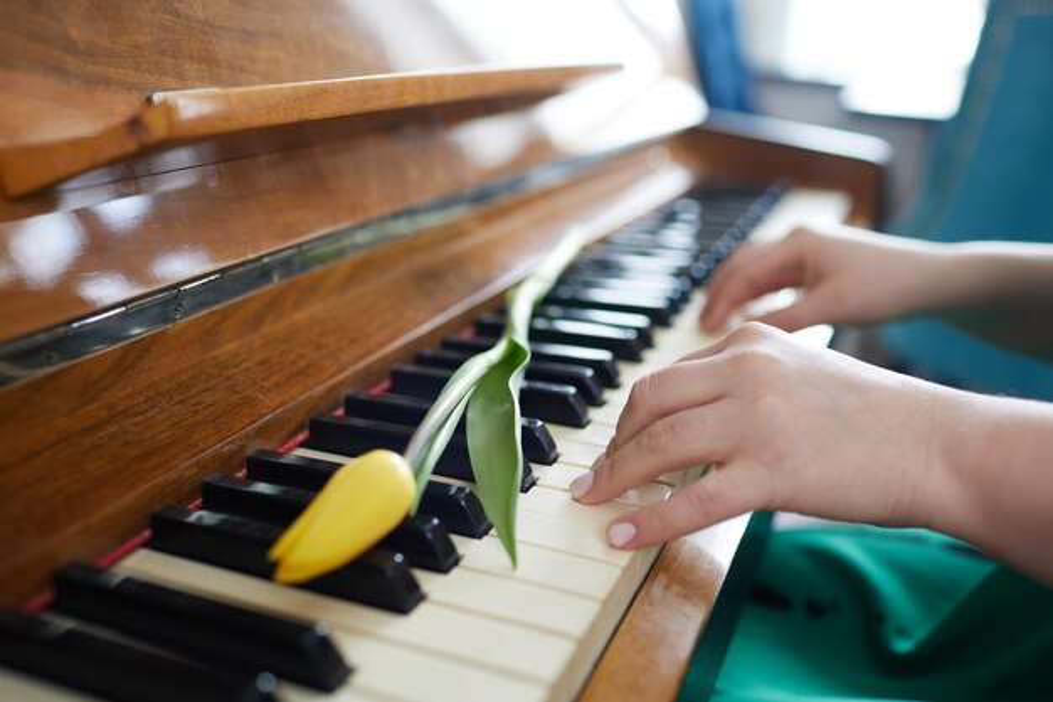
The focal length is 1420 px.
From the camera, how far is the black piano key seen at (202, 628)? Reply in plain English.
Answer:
Relative to the camera, the black piano key seen at (202, 628) sits at a depth of 392 mm.
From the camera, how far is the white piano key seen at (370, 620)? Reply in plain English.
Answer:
Relative to the camera, the white piano key seen at (370, 620) sits at a depth of 400 mm.
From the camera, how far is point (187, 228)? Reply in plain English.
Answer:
Relative to the camera, point (187, 228) sits at a depth of 480 mm.
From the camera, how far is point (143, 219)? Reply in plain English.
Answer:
Relative to the camera, point (143, 219) sits at a depth of 463 mm.
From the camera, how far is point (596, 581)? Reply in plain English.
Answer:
Relative to the camera, point (596, 581) sits at a depth of 420 mm.
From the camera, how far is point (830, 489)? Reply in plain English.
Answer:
Relative to the camera, point (830, 489) sits at a depth of 448 mm.
